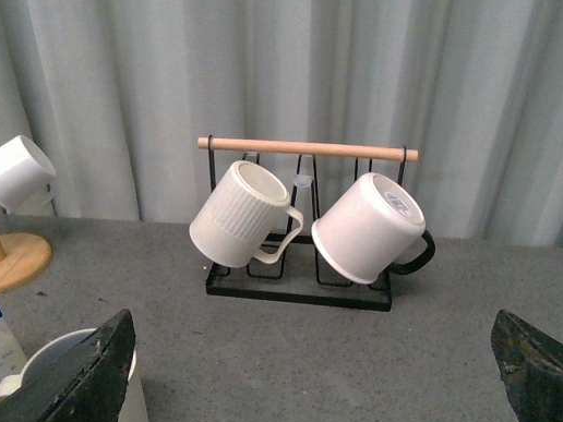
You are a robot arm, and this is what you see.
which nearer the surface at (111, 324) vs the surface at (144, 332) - The surface at (111, 324)
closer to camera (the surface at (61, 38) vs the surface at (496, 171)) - The surface at (61, 38)
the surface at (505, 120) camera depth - 582 millimetres
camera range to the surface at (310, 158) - 531 millimetres
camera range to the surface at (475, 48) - 556 millimetres
